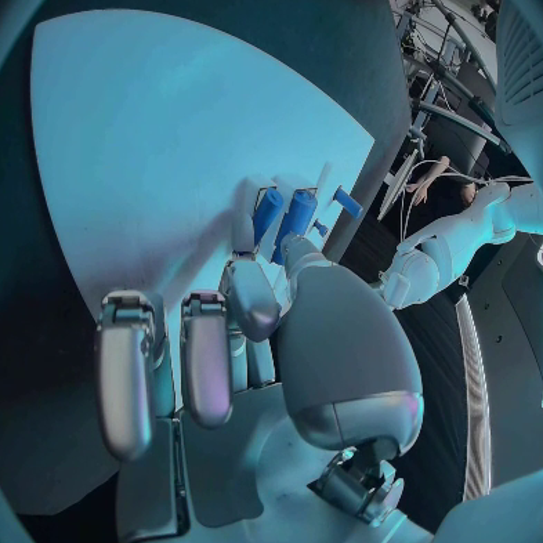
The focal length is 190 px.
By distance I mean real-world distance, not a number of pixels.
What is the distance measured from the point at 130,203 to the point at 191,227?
1.65 inches

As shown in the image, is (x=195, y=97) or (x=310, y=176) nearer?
(x=195, y=97)

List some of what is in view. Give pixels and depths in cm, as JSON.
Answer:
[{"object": "board", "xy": [155, 127], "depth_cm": 6.5}]

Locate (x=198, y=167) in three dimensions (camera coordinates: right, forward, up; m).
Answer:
(-0.041, 0.093, 0.046)

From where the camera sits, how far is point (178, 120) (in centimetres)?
7.1

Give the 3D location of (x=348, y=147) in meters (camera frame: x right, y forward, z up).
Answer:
(0.101, 0.213, 0.132)

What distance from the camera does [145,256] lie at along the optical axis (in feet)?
0.31

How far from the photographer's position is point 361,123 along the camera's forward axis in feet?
0.68

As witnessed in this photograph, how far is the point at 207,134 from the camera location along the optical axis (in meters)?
0.09

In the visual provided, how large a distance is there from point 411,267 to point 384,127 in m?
0.23

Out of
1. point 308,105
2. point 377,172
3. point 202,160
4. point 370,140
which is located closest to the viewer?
point 202,160

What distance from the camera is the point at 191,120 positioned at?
0.248ft

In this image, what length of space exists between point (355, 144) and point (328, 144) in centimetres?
8.4

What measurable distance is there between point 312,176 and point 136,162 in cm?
16.4

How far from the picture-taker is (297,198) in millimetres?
147

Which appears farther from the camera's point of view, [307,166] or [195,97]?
[307,166]

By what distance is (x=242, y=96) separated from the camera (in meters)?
0.09

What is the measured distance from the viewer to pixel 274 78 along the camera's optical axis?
0.302 feet
